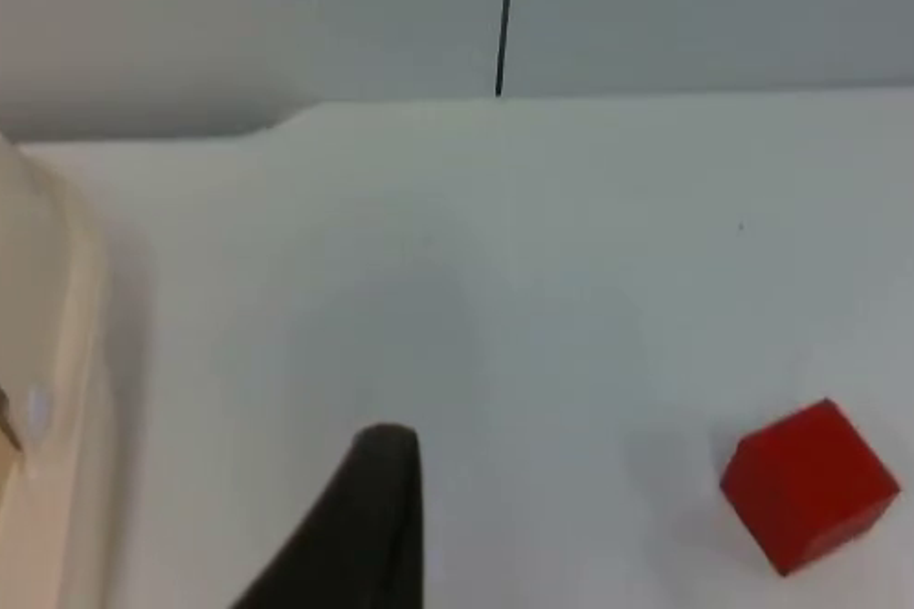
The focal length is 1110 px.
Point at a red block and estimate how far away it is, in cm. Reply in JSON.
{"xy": [806, 485], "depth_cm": 47.0}
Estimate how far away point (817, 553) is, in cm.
48.6
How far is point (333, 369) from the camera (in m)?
0.554
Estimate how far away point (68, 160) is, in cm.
64.0
